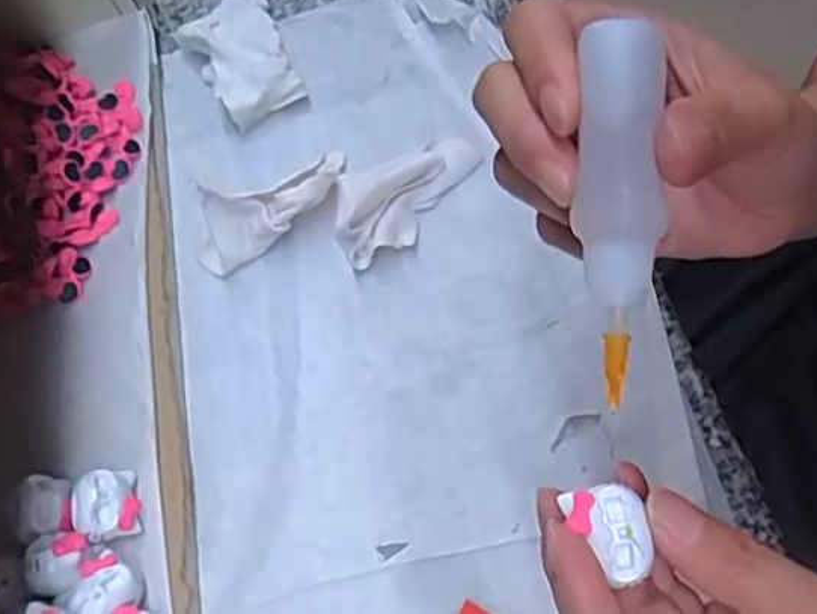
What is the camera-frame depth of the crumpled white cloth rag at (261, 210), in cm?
38.3
